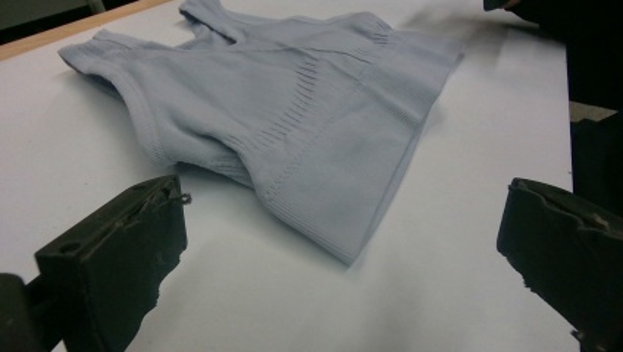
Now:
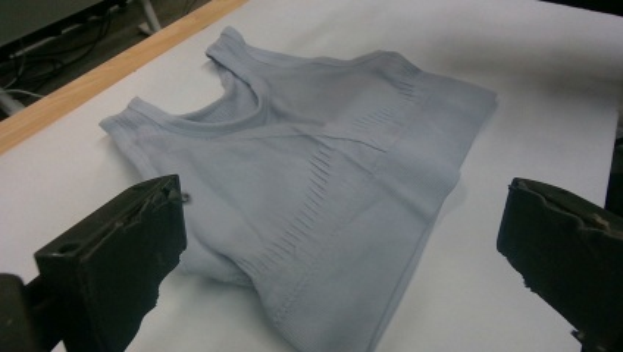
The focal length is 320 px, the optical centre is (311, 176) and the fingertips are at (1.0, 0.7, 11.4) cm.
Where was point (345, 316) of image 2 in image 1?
[343, 196]
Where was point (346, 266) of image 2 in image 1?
[340, 153]
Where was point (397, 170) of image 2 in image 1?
[383, 79]
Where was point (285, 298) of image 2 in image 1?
[278, 175]
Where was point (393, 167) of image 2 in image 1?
[379, 77]
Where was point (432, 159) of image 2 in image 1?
[415, 74]
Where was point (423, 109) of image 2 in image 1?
[399, 52]
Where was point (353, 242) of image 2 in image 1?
[345, 135]
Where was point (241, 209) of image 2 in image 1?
[225, 104]
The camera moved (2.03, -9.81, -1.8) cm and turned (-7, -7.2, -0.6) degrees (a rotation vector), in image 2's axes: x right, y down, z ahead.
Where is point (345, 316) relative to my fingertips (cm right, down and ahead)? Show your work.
In image 1: (343, 196)
Lens distortion: small
Without the rotation = (343, 196) rotated by (7, 7.2, 0.6) degrees = (384, 157)
Parallax in y = 157 - 316 = -159 px
Pixels from centre = 157 - 176 = -19 px
Depth = (focal length · move down - pixels from centre · move ahead) / parallax = (320 · (-9.81) - (-19) · (-1.8)) / (-159) = (-3139.2 - 34.2) / (-159) = -3173.4 / (-159) = 20.0 cm
Right of the camera = (x - centre x) · depth / focal length = (345 - 311) · 20.0 / 320 = 2.1 cm
Down from the camera = (y - centre y) · depth / focal length = (316 - 176) · 20.0 / 320 = 8.8 cm
From the fingertips = (right, down, depth) - fingertips = (2.1, 8.8, 20.0) - (1.0, 0.7, 11.4) = (1.1, 8.1, 8.6) cm
Would the fingertips close on that exact spot? no
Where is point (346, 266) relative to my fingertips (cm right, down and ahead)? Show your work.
In image 1: (340, 153)
Lens distortion: small
Without the rotation = (340, 153) rotated by (7, 7.2, 0.6) degrees = (383, 113)
Parallax in y = 113 - 266 = -153 px
Pixels from centre = 113 - 176 = -63 px
Depth = (focal length · move down - pixels from centre · move ahead) / parallax = (320 · (-9.81) - (-63) · (-1.8)) / (-153) = (-3139.2 - 113.4) / (-153) = -3252.6 / (-153) = 21.3 cm
Right of the camera = (x - centre x) · depth / focal length = (346 - 311) · 21.3 / 320 = 2.3 cm
Down from the camera = (y - centre y) · depth / focal length = (266 - 176) · 21.3 / 320 = 6.0 cm
From the fingertips = (right, down, depth) - fingertips = (2.3, 6.0, 21.3) - (1.0, 0.7, 11.4) = (1.3, 5.3, 9.9) cm
Would the fingertips close on that exact spot? no
